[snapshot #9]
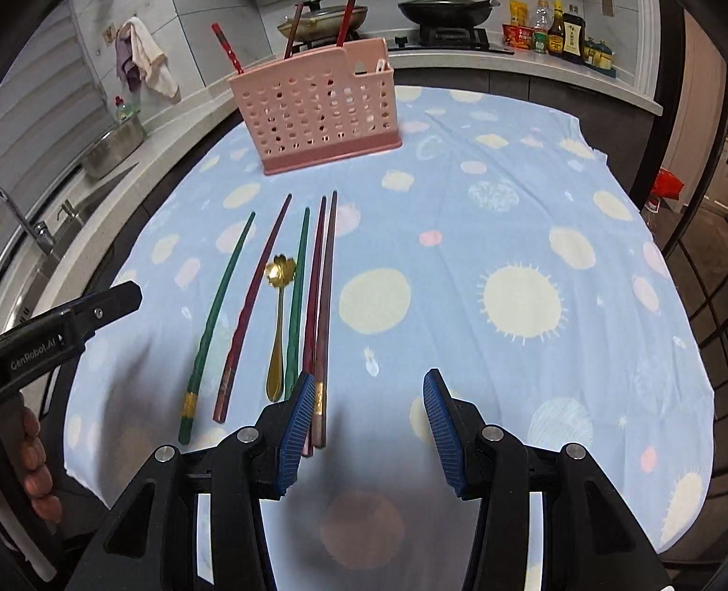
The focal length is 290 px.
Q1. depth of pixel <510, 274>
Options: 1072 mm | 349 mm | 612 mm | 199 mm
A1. 199 mm

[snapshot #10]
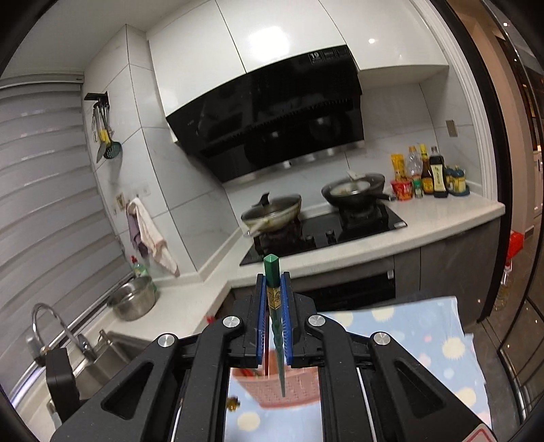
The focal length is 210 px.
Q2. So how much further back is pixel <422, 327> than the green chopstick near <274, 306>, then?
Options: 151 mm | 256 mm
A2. 256 mm

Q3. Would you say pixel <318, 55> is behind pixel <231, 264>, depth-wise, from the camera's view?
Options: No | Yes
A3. No

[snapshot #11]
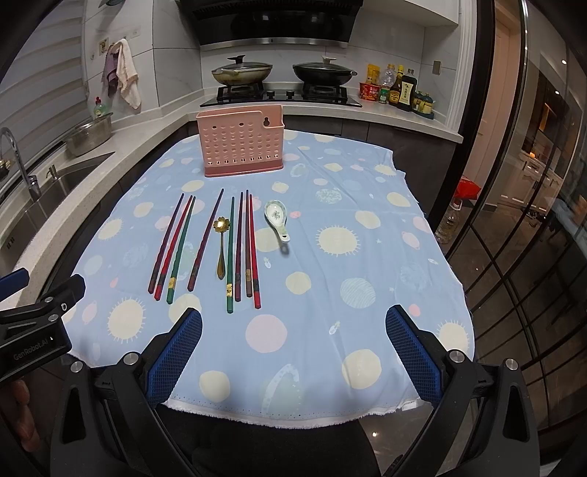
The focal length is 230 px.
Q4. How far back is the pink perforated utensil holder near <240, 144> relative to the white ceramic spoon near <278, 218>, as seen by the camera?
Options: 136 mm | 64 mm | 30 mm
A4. 64 mm

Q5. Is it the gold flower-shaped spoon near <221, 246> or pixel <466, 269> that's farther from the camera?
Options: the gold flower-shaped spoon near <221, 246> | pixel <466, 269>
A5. pixel <466, 269>

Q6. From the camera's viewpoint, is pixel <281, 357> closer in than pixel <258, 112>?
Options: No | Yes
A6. Yes

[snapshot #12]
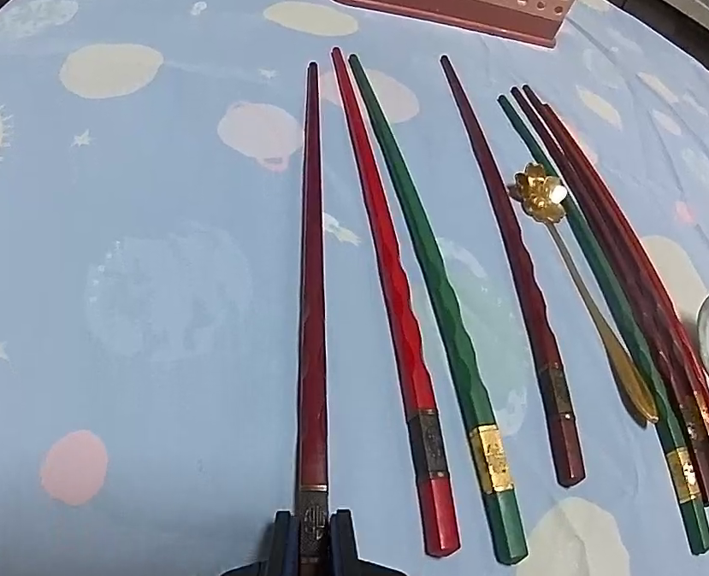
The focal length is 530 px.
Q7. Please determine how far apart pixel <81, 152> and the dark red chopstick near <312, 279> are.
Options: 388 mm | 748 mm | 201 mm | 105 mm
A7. 105 mm

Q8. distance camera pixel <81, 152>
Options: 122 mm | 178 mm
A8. 178 mm

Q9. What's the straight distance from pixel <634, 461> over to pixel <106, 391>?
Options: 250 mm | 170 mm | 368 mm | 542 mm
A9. 170 mm

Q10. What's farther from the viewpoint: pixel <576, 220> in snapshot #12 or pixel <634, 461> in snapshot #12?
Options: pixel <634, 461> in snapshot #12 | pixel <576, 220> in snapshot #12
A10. pixel <576, 220> in snapshot #12

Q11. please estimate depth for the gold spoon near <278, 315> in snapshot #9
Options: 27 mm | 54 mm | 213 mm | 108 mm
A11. 213 mm

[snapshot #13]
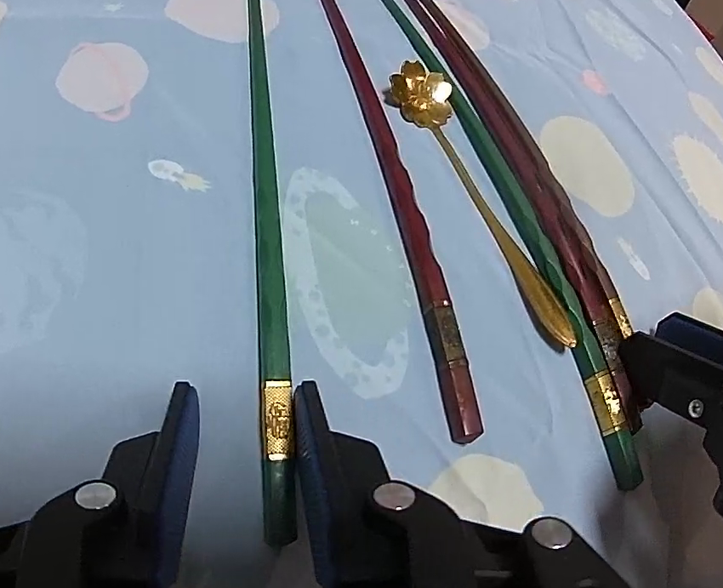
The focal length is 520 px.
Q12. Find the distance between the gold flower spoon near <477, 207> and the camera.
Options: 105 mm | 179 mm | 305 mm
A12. 179 mm

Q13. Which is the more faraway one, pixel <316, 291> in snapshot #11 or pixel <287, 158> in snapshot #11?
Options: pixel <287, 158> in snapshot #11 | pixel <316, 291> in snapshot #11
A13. pixel <287, 158> in snapshot #11

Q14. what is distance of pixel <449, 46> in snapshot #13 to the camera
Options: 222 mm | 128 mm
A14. 222 mm

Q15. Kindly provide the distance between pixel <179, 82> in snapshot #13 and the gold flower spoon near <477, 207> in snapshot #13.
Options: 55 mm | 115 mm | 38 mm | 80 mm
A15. 115 mm

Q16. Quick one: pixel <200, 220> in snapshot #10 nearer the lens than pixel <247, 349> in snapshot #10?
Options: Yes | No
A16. No

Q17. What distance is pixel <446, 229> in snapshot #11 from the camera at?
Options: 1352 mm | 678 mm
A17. 1352 mm

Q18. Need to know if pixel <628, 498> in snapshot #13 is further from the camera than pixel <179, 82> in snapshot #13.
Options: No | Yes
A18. No

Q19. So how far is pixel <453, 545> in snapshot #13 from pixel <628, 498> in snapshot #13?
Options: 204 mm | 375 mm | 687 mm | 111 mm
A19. 111 mm

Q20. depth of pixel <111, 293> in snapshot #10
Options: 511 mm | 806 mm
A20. 806 mm

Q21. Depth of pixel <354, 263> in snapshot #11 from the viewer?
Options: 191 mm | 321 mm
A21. 321 mm

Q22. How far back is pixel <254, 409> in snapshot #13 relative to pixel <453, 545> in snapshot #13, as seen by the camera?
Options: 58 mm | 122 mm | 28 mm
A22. 58 mm

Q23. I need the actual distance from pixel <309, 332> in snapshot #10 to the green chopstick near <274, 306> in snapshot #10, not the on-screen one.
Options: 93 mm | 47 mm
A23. 47 mm

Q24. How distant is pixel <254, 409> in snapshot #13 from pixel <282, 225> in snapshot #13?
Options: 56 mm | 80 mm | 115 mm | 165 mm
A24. 56 mm

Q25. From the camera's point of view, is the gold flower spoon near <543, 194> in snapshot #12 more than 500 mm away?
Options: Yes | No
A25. No

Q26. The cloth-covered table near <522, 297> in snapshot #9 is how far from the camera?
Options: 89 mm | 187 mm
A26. 187 mm

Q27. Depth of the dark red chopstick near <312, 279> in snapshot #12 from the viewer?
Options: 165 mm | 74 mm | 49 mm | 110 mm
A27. 165 mm

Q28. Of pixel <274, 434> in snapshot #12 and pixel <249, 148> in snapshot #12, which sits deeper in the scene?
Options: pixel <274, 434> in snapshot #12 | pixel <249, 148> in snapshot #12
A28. pixel <249, 148> in snapshot #12

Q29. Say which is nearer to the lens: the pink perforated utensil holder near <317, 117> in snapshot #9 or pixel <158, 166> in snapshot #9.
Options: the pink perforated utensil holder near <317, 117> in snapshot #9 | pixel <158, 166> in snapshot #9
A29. the pink perforated utensil holder near <317, 117> in snapshot #9

